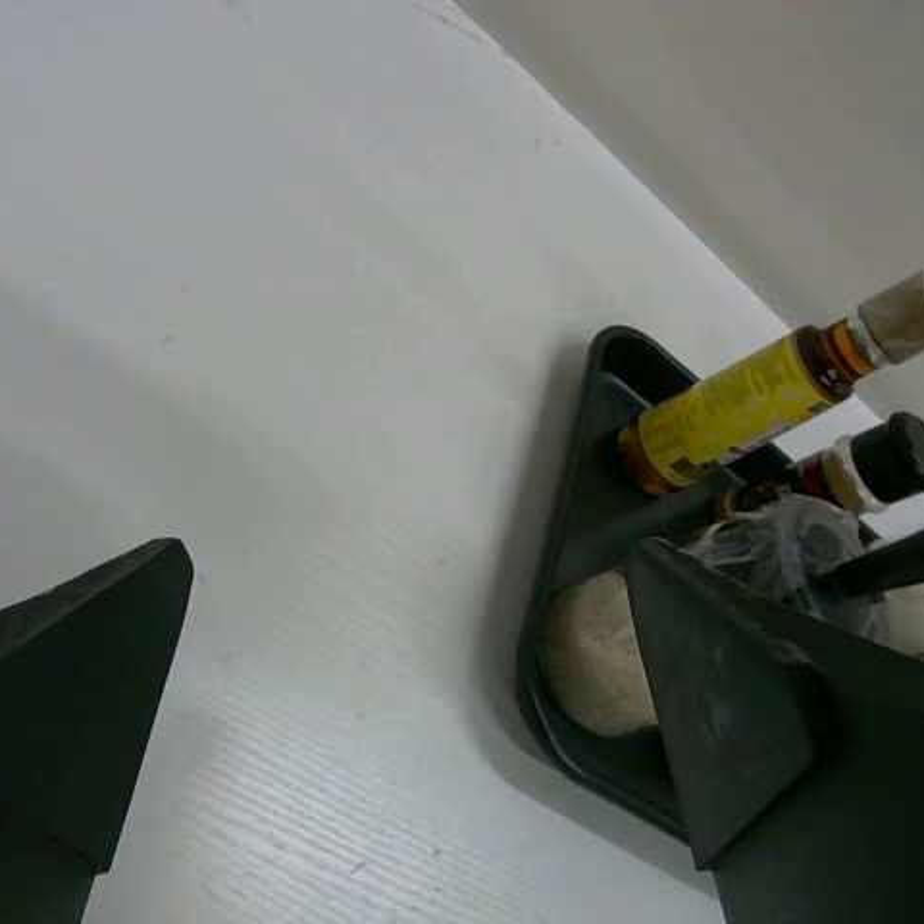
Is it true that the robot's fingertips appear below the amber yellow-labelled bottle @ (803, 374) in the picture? Yes.
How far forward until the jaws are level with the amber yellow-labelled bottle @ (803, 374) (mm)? Roughly 146 millimetres ahead of the tips.
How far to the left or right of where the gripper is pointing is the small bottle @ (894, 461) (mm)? I'd say 215 millimetres right.
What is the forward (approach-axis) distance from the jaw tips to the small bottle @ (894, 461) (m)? 0.136 metres ahead.
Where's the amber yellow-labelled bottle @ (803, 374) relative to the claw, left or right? Right, as far as I can tell.
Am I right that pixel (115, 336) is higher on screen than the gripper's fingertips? Yes.
